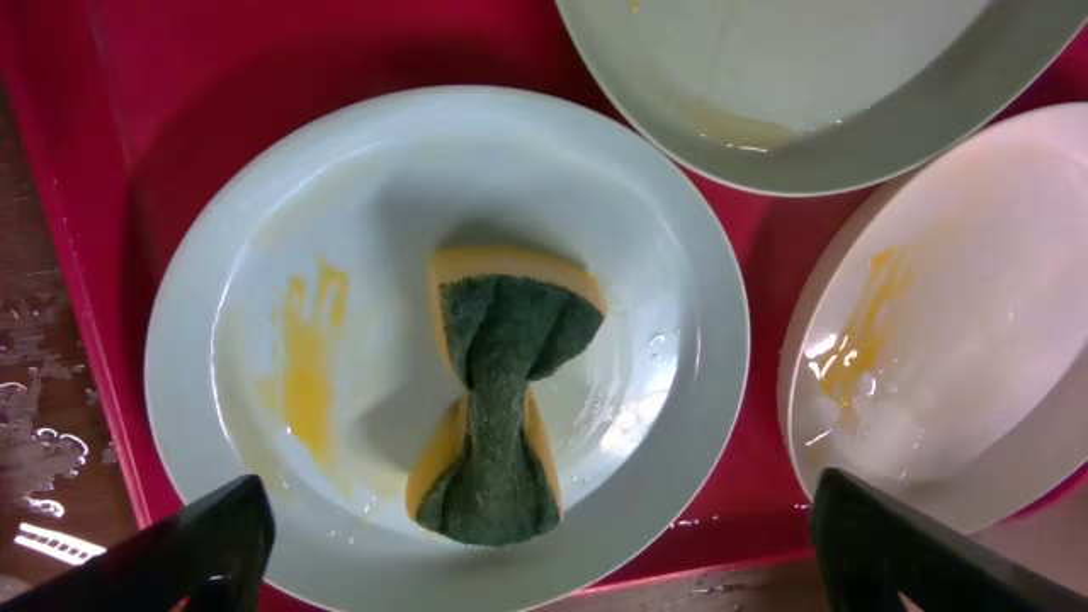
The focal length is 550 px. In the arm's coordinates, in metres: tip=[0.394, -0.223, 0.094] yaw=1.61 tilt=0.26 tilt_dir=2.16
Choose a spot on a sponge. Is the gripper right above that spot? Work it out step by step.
Sponge: pixel (519, 311)
Going straight down, the gripper lands at: (492, 352)
Gap right in the picture: about 0.007 m
Gap up in the picture: about 0.012 m
Picture right, in the arm's axes = (cos(yaw), sin(yaw)) = (cos(1.61), sin(1.61)) = (-0.039, 0.999)
Picture up, in the arm's axes = (-sin(yaw), cos(yaw)) = (-0.999, -0.039)
Move = gap right * picture right + gap up * picture up = 0.007 * (-0.039, 0.999) + 0.012 * (-0.999, -0.039) = (-0.012, 0.007) m
Goal = tip + move = (0.394, -0.223) + (-0.012, 0.007) = (0.382, -0.216) m
Length of the move = sqrt((-0.012)^2 + 0.007^2) = 0.014 m
Lined up (within 0.02 m)? 0.014 < 0.02, so yes
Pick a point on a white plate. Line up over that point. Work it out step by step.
White plate: pixel (432, 169)
Going straight down, the gripper lands at: (492, 352)
Gap right in the picture: about -0.013 m
Gap up in the picture: about 0.050 m
Picture right, in the arm's axes = (cos(yaw), sin(yaw)) = (cos(1.61), sin(1.61)) = (-0.039, 0.999)
Picture up, in the arm's axes = (-sin(yaw), cos(yaw)) = (-0.999, -0.039)
Move = gap right * picture right + gap up * picture up = -0.013 * (-0.039, 0.999) + 0.050 * (-0.999, -0.039) = (-0.049, -0.015) m
Goal = tip + move = (0.394, -0.223) + (-0.049, -0.015) = (0.345, -0.238) m
Length of the move = sqrt((-0.049)^2 + (-0.015)^2) = 0.051 m
Lined up already (within 0.02 m)? 0.051 >= 0.02, so no
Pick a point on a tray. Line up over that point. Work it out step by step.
Tray: pixel (160, 85)
Going straight down, the gripper lands at: (492, 352)
Gap right in the picture: about -0.083 m
Gap up in the picture: about 0.071 m
Picture right, in the arm's axes = (cos(yaw), sin(yaw)) = (cos(1.61), sin(1.61)) = (-0.039, 0.999)
Picture up, in the arm's axes = (-sin(yaw), cos(yaw)) = (-0.999, -0.039)
Move = gap right * picture right + gap up * picture up = -0.083 * (-0.039, 0.999) + 0.071 * (-0.999, -0.039) = (-0.068, -0.086) m
Goal = tip + move = (0.394, -0.223) + (-0.068, -0.086) = (0.326, -0.309) m
Length of the move = sqrt((-0.068)^2 + (-0.086)^2) = 0.110 m
Lined up already (within 0.02 m)? 0.110 >= 0.02, so no
